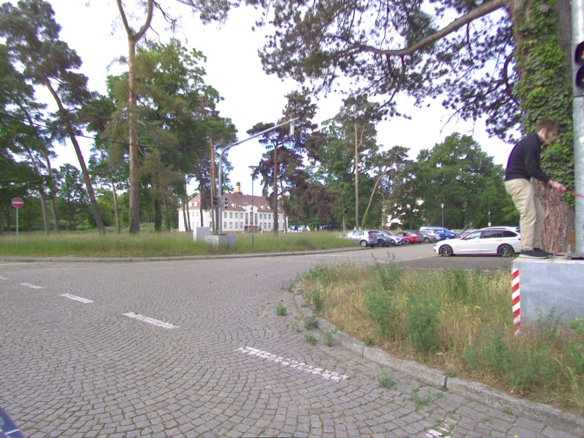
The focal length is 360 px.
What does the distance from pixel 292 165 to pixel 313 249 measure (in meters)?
11.8

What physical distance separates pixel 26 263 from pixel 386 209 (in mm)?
70204

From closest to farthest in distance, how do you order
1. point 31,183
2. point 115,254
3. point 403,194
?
point 115,254
point 31,183
point 403,194

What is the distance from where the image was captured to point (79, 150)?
27.5 meters

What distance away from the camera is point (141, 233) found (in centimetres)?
2279

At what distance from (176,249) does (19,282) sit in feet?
36.1

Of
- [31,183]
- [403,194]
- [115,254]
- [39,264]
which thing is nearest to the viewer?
[39,264]

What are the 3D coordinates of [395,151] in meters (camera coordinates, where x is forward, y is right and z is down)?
(79.90, 22.38, -14.14)

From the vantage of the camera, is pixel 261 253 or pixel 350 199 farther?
pixel 350 199

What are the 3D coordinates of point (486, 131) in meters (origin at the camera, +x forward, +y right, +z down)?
(14.02, 7.26, -3.16)

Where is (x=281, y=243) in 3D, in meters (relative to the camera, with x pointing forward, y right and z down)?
(24.79, -0.68, 1.61)

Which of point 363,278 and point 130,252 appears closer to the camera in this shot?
point 363,278

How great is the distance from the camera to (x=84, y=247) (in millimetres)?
20296

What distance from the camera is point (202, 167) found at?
62.1 metres

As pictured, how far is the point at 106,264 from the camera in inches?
680

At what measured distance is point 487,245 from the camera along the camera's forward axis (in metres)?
19.5

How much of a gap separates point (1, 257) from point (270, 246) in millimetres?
15760

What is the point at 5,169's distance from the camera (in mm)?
21658

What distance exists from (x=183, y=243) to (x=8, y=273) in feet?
32.9

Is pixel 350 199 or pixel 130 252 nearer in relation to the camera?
pixel 130 252

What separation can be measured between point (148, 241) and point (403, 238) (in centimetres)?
2590

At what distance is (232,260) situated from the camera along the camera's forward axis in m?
19.2

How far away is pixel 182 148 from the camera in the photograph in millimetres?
33084
